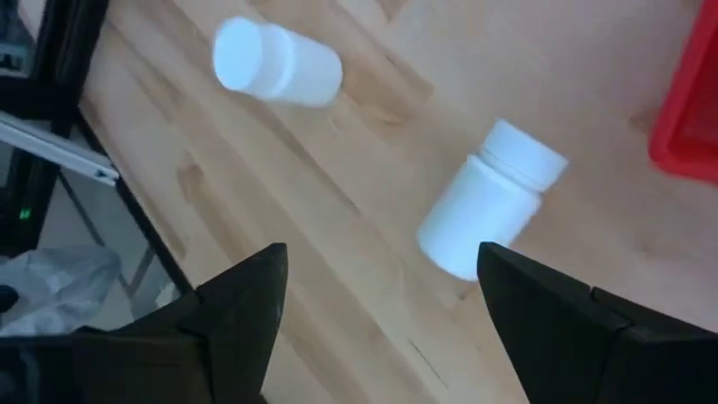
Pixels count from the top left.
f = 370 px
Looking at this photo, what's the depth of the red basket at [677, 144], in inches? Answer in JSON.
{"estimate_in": 4.6}
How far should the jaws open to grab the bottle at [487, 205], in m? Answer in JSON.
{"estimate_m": 0.037}
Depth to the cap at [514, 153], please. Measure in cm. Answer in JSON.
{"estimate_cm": 15.3}
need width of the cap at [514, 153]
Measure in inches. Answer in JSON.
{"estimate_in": 0.7}
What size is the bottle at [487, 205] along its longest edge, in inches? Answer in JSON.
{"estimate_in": 2.7}
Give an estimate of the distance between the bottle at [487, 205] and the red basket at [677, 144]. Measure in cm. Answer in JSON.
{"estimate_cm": 6.6}
